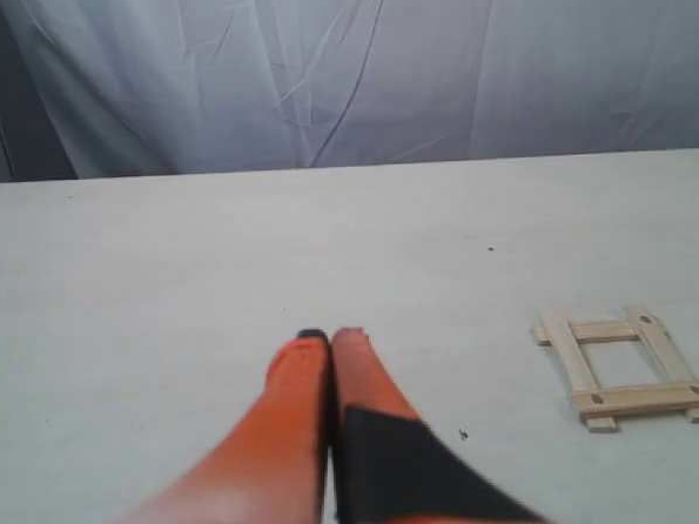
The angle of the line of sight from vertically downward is 53°.
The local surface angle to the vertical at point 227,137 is 3°.
